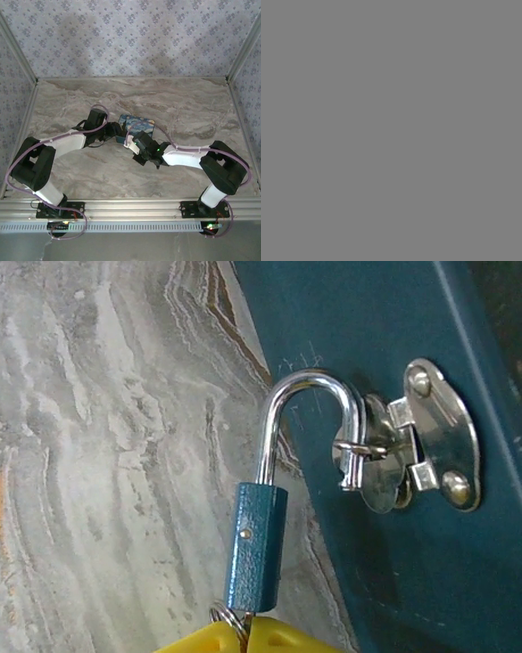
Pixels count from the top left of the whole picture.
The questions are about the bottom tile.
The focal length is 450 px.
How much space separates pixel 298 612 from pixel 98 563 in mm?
55

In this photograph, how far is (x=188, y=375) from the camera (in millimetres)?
124

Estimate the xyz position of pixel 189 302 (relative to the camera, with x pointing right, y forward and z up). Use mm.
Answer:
(-21, 127, 44)

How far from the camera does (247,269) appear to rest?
0.406 feet

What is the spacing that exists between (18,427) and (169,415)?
0.125ft

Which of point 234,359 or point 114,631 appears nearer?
point 114,631

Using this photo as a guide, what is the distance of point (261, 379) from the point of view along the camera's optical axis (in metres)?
0.129

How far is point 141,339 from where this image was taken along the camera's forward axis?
0.122m

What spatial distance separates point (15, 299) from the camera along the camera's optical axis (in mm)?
115

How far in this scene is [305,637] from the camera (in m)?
0.081

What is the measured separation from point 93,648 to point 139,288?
0.316ft

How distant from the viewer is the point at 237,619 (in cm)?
8.6

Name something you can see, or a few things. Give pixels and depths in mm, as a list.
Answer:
- shackle [270,445]: 87 mm

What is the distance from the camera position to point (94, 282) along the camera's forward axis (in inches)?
4.77

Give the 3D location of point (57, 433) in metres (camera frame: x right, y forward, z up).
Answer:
(-0.053, 0.112, 0.006)
